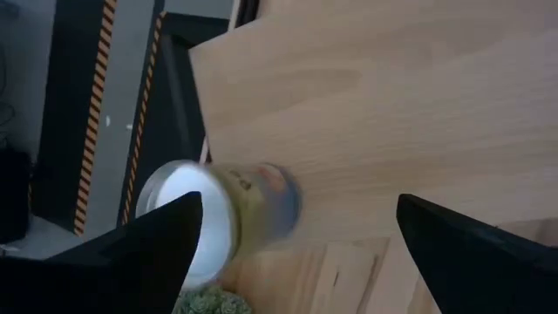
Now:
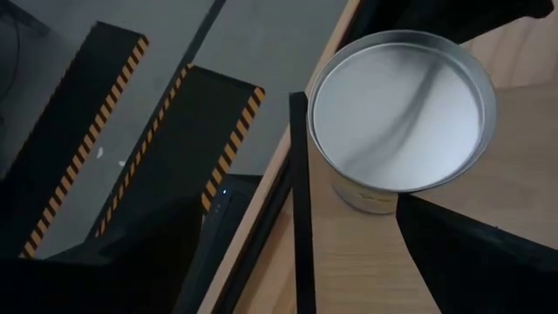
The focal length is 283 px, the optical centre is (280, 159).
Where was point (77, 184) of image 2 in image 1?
[97, 153]
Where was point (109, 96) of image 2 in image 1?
[97, 64]
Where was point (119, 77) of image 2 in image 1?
[100, 42]
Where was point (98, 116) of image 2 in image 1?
[94, 87]
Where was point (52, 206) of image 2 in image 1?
[84, 176]
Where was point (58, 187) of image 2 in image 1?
[83, 160]
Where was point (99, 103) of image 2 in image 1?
[91, 74]
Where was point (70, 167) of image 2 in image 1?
[86, 139]
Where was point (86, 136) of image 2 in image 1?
[91, 108]
